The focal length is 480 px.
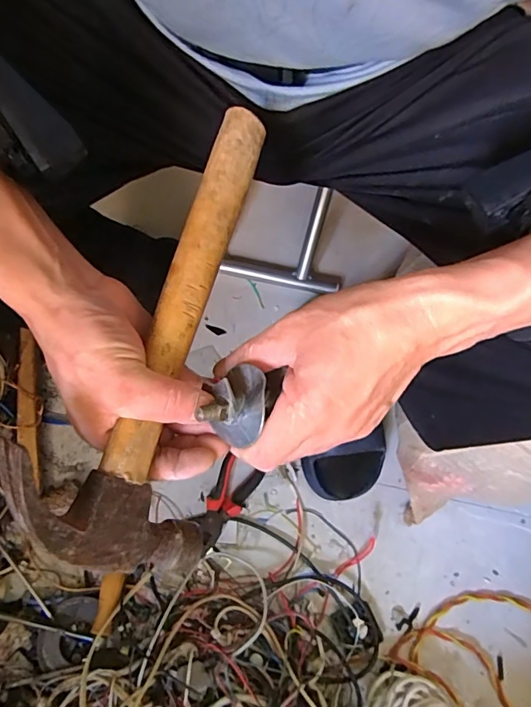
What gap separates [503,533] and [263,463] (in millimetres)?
540

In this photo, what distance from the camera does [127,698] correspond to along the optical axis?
1.537ft

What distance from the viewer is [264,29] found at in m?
0.295

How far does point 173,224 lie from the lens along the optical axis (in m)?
0.731

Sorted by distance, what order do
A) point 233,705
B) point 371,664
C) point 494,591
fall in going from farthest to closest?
point 494,591 > point 371,664 > point 233,705

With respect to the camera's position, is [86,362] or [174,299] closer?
[86,362]

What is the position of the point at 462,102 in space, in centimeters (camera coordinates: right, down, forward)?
(13.8, -17.8, 37.3)

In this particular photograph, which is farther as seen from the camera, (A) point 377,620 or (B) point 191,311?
(A) point 377,620

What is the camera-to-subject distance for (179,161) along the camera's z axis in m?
0.411

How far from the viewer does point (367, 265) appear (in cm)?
80.1

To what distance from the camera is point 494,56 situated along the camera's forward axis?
1.232 feet

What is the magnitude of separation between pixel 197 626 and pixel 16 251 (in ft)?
1.587

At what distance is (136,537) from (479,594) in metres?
0.544

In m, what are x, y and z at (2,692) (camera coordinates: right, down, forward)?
(-0.304, 0.392, 0.496)

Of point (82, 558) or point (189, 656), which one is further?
point (189, 656)

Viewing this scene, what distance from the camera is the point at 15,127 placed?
0.256m

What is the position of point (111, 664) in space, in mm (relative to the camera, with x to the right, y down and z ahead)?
(-179, 361, 514)

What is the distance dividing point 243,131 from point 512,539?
633mm

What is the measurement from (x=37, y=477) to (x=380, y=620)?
18.70 inches

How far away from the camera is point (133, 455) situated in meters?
0.272

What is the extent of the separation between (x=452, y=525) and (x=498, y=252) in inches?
19.92

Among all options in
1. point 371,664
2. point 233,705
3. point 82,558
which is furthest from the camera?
point 371,664

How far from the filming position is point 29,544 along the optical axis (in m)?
0.575
